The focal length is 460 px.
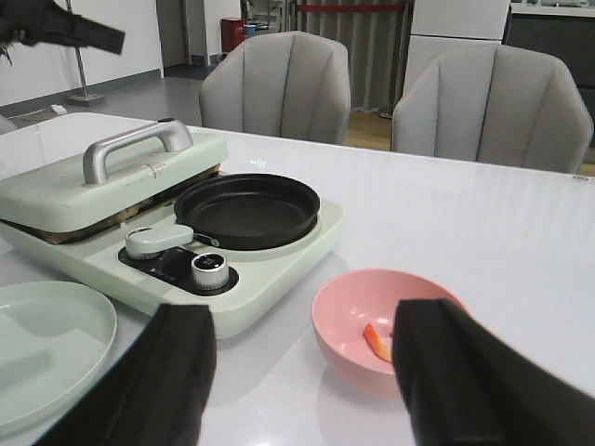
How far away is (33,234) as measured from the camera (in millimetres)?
478

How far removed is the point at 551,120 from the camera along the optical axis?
1.12 m

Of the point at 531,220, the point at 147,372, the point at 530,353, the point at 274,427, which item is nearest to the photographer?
the point at 147,372

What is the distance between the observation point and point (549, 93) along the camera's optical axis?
1132 mm

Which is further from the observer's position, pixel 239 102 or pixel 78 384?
pixel 239 102

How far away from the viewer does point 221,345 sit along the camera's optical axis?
0.42 metres

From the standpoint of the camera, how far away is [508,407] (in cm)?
6.8

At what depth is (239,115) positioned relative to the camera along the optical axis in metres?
1.43

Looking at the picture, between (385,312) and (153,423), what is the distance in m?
0.37

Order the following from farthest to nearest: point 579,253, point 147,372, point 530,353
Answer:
point 579,253 → point 530,353 → point 147,372

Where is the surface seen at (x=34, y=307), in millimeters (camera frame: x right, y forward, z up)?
(-256, 456, -93)

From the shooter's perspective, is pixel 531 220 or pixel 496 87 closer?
pixel 531 220

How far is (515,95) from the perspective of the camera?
46.50 inches

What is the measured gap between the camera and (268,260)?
439mm

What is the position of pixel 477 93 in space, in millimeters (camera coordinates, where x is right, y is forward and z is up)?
(484, 1223, 316)

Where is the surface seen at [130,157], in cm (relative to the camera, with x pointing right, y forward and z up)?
(-19.5, 54.5, 6.5)

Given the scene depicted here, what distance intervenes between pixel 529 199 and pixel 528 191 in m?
0.03

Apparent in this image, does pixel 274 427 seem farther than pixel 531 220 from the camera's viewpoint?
No

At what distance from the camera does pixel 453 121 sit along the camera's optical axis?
4.057ft

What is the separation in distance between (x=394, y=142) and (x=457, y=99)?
0.674 feet

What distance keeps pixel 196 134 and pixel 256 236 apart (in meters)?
0.24

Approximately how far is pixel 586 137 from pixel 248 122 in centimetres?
90.5

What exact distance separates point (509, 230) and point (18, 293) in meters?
0.60
